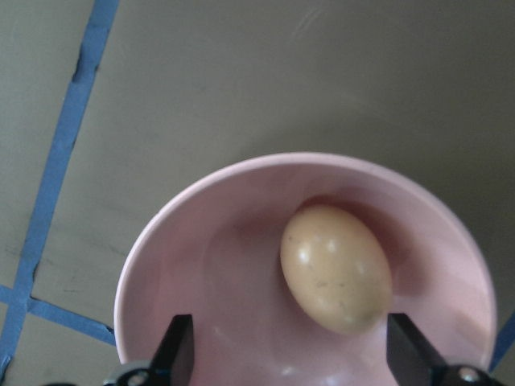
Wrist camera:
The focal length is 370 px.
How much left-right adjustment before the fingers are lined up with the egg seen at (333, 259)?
right by 1.7cm
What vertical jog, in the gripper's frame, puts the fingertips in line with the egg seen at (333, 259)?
up by 3.3cm
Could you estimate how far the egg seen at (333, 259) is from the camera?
14.7cm
